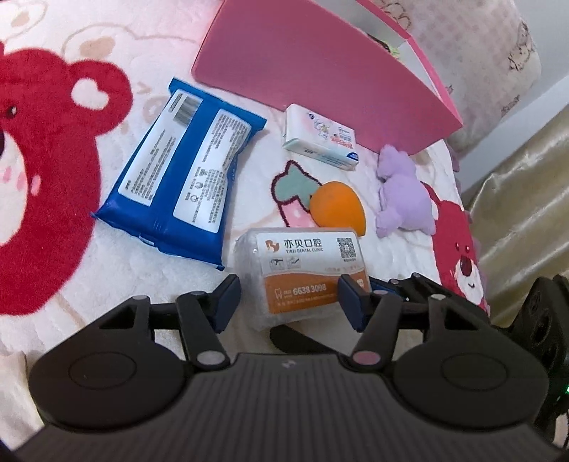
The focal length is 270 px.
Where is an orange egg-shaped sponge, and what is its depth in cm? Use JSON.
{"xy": [338, 206], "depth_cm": 20.7}
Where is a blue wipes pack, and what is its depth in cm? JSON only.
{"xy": [181, 171], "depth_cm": 15.4}
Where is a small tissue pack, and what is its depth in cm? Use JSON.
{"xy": [320, 137], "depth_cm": 23.3}
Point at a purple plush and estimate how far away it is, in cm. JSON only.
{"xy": [402, 199], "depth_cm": 26.3}
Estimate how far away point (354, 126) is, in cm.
26.4
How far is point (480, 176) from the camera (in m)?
0.75
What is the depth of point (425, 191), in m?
0.28
